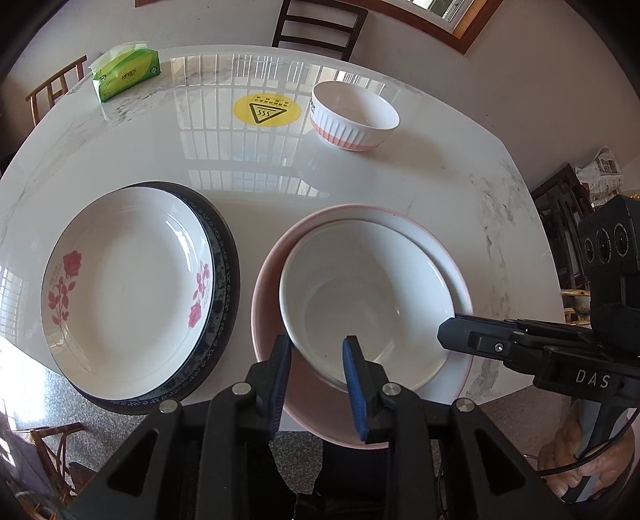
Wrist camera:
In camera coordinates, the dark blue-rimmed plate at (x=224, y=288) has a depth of 15.6 cm.
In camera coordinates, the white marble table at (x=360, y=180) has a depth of 26.5 cm.
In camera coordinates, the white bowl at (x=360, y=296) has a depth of 17.1 cm.
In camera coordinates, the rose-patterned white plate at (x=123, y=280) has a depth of 15.5 cm.
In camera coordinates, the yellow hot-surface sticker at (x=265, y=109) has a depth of 27.5 cm.
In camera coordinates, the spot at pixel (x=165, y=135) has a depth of 22.3 cm.
